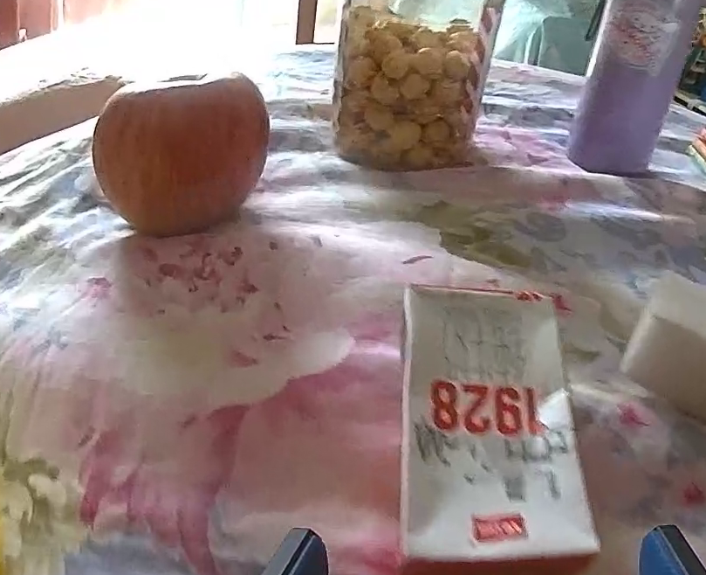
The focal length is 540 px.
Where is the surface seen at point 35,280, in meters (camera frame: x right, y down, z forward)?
(-0.154, -0.012, 0.226)

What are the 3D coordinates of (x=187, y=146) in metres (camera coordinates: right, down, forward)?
(-0.077, -0.065, 0.231)

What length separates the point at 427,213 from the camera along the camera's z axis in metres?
0.274

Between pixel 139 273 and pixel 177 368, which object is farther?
pixel 139 273

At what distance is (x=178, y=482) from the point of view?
0.148 meters

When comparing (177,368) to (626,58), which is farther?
(626,58)

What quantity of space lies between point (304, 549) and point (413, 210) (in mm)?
206

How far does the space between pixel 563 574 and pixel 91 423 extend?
0.506 feet

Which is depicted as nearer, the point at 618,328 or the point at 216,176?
the point at 618,328

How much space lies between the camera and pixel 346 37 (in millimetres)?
287

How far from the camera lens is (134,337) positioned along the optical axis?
7.69 inches

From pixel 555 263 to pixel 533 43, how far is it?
4.740 feet

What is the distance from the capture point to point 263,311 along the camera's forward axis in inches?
8.17

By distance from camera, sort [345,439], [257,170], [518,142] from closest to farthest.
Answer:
[345,439], [257,170], [518,142]

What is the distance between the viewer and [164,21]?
2.946 m

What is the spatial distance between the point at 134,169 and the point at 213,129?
3.9cm

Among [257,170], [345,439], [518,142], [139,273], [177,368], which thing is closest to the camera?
[345,439]

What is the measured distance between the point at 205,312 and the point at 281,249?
5.1 centimetres

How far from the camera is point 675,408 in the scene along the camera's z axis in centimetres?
16.2

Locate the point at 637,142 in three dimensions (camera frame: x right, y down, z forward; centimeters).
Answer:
(18.6, -10.8, 32.4)

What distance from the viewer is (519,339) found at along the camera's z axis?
0.150m

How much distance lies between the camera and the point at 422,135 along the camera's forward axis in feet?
1.011

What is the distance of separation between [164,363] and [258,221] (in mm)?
101
